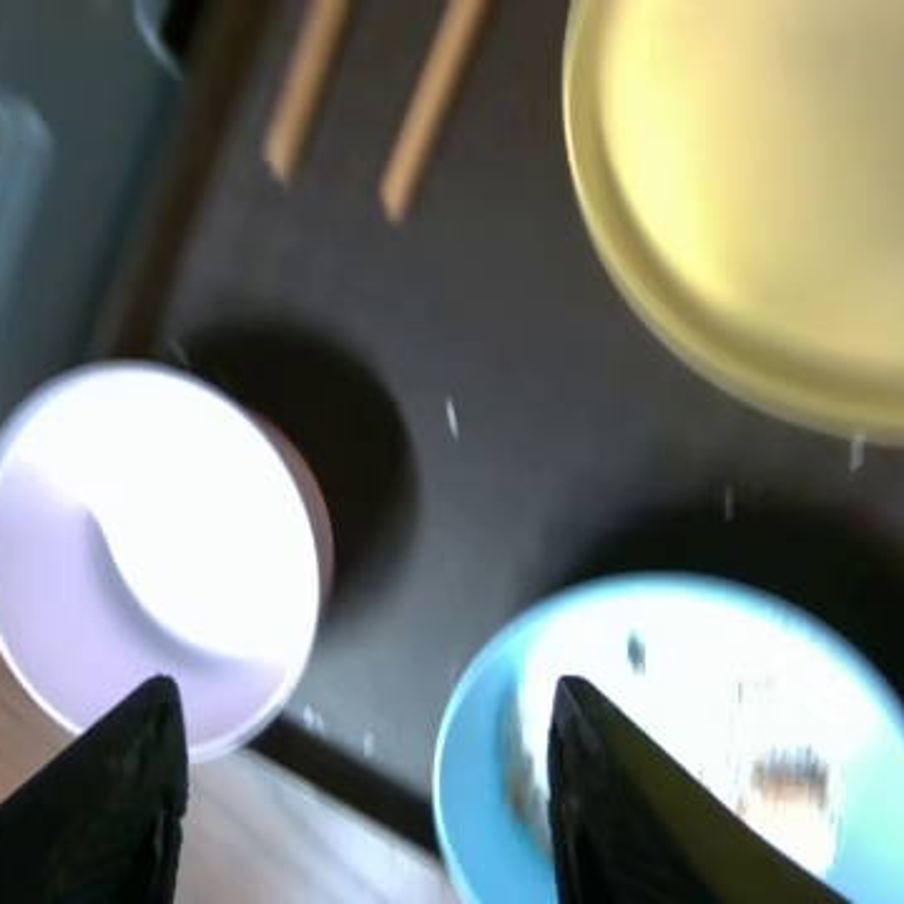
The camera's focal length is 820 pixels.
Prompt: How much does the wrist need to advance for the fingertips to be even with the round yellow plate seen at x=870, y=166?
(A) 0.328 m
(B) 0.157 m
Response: (B) 0.157 m

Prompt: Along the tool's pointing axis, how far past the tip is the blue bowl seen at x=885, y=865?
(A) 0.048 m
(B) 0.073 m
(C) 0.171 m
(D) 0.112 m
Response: (B) 0.073 m

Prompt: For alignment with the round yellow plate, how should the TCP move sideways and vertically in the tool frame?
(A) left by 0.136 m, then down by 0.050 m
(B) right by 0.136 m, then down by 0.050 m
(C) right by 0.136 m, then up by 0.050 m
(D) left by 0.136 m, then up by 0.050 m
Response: (C) right by 0.136 m, then up by 0.050 m

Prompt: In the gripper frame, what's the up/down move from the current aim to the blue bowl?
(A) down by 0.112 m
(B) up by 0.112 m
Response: (A) down by 0.112 m

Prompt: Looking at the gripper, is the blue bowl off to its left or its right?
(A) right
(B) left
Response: (A) right

